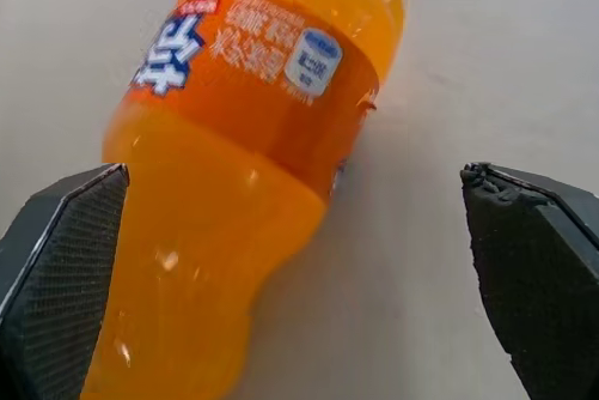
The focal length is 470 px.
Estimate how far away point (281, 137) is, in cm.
11.7
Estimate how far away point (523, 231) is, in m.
0.076
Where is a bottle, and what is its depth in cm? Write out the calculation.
Location: (237, 120)
Edge pixels: (111, 125), (319, 220)
Size in pixels = sqrt((319 - 111)^2 + (220 - 125)^2) = 229 px
Actual size ≈ 5.9 cm
Depth = focal length * actual size / size in pixels = 470 * 5.9 / 229 = 12.1 cm
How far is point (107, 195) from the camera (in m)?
0.089
